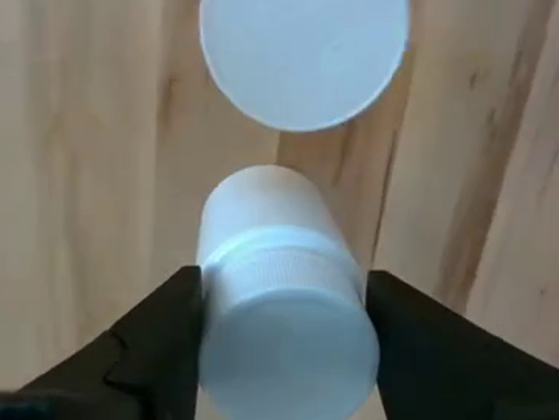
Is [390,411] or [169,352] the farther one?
[390,411]

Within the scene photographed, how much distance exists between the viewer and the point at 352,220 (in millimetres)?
196

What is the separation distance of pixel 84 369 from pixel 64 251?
0.456 feet

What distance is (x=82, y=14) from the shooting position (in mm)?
161

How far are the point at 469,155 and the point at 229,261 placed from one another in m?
0.125

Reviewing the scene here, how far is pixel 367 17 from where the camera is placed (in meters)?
0.107

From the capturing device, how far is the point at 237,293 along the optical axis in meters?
0.092

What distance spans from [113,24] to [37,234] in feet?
0.272

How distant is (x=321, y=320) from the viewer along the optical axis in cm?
9.2

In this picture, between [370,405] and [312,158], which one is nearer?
[312,158]

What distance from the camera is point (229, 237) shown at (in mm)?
107

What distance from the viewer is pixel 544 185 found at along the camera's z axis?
0.200 metres

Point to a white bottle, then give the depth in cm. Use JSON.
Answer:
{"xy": [281, 346], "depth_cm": 9.3}

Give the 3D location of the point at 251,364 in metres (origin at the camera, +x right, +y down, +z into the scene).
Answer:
(-0.005, 0.029, 0.094)

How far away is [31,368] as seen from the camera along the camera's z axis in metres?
0.204

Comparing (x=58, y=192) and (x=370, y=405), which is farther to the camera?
(x=370, y=405)

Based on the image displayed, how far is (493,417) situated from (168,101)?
5.62 inches

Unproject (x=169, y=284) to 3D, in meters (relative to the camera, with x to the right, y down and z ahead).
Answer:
(-0.021, 0.014, 0.095)
